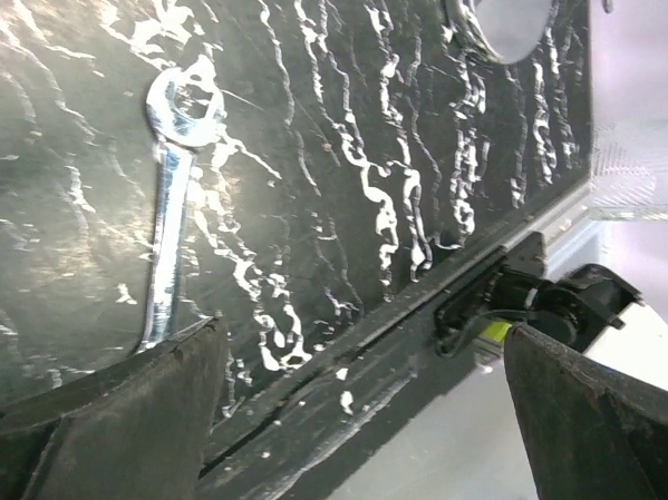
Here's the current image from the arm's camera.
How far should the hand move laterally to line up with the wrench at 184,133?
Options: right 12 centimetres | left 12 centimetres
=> left 12 centimetres
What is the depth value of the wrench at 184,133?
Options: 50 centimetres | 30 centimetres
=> 30 centimetres
